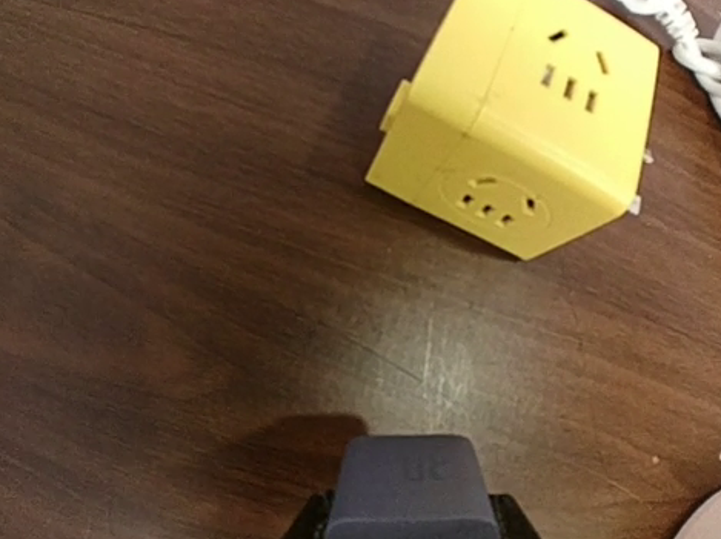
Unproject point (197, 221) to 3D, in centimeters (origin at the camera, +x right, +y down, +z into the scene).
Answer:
(-4.9, -1.4, 15.1)

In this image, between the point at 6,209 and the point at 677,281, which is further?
the point at 677,281

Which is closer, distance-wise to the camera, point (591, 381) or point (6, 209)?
point (6, 209)

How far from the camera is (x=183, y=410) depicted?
140 mm

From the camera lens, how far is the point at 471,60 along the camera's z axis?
108 millimetres

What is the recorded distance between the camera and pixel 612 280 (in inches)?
6.71

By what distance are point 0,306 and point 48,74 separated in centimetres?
8.1

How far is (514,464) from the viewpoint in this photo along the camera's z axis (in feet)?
0.498

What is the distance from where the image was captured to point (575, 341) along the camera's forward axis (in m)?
0.163

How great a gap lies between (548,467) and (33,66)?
0.737ft

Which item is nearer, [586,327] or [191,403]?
[191,403]

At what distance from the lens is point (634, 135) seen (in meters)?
0.112

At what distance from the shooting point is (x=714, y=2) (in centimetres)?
22.0

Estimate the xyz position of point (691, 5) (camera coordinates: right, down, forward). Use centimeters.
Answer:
(17.7, -14.4, 21.4)

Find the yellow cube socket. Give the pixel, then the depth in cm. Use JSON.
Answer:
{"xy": [517, 105], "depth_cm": 10.8}

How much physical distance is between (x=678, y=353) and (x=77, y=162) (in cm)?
22.3

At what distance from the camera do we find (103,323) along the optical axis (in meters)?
0.141
